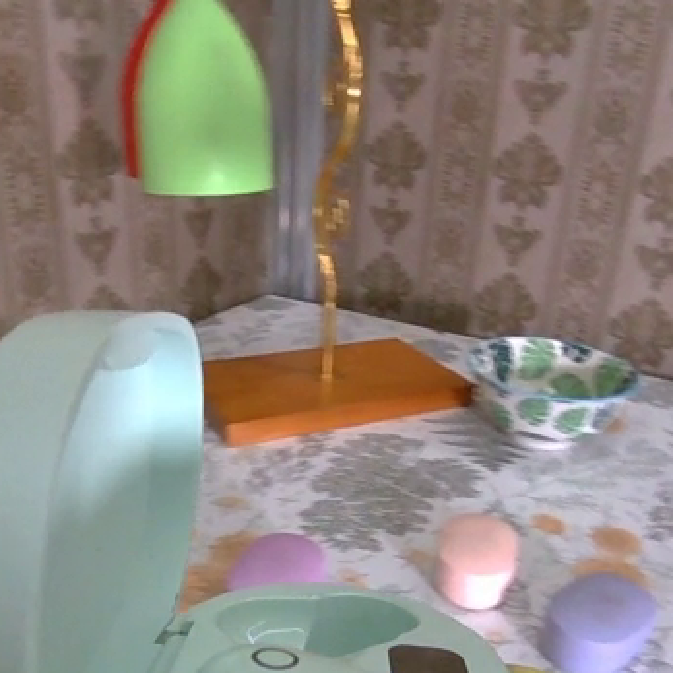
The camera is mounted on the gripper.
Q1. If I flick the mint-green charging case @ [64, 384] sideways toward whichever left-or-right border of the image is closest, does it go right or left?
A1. left

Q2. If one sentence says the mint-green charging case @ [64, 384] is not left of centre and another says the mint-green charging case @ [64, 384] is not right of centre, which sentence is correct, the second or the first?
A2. the second

